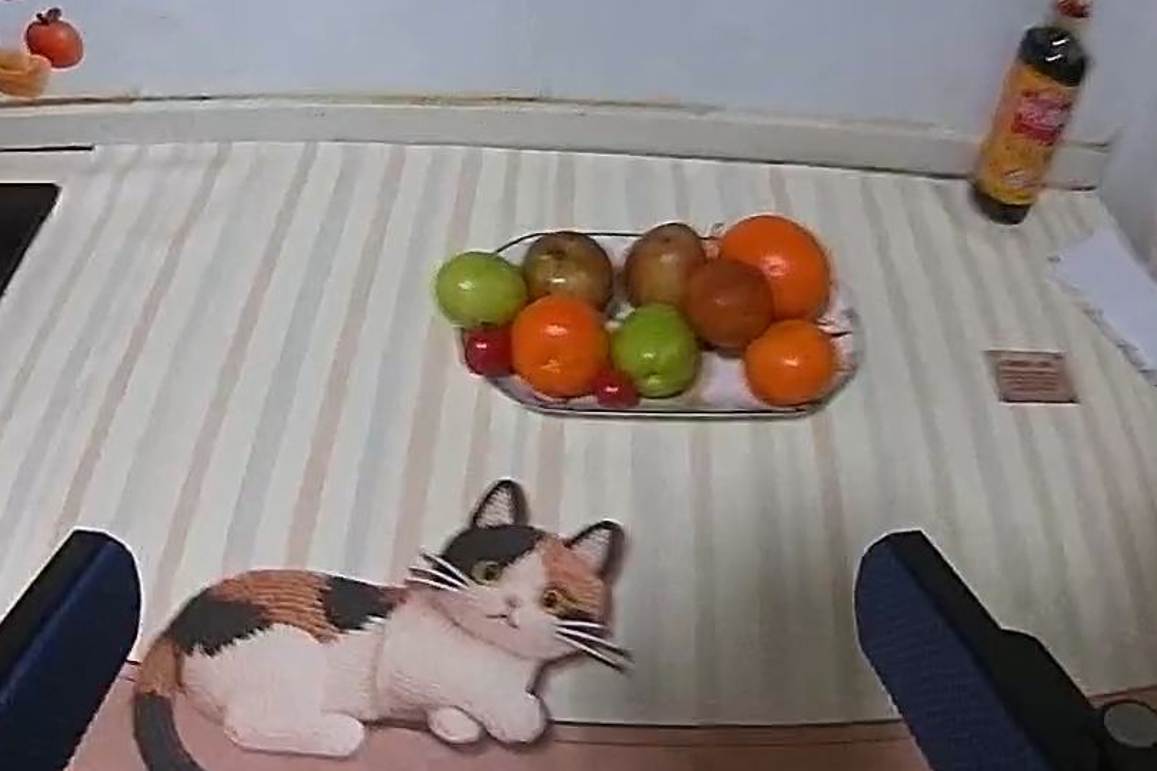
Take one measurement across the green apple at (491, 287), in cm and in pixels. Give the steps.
Actual span: about 5.8 cm
Edge pixels: (434, 295), (525, 283)
Apparent span = sqrt((525 - 434)^2 + (295 - 283)^2) = 92 px
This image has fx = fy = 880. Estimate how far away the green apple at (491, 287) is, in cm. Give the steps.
Distance = focal length * actual span / apparent span = 880 * 5.8 / 92 = 55.5 cm
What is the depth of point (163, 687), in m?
0.436
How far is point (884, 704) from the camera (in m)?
0.418
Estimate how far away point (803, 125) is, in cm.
71.5
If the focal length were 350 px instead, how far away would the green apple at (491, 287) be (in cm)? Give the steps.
Distance = focal length * actual span / apparent span = 350 * 5.8 / 92 = 22.1 cm
